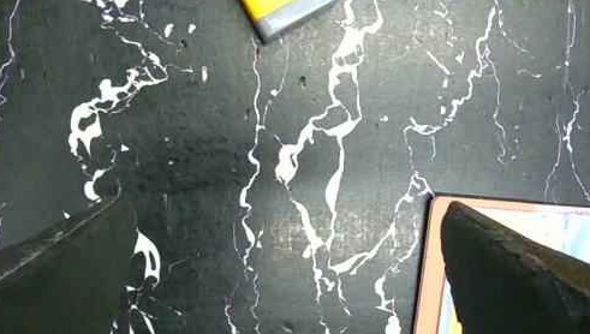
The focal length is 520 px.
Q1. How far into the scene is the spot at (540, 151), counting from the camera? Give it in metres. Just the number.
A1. 0.288

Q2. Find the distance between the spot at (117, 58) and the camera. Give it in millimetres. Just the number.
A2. 263

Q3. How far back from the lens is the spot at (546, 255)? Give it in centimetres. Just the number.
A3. 10.1

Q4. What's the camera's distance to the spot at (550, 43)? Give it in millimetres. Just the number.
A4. 281

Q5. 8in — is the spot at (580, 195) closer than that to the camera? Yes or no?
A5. no

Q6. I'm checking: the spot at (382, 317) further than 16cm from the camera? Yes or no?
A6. yes

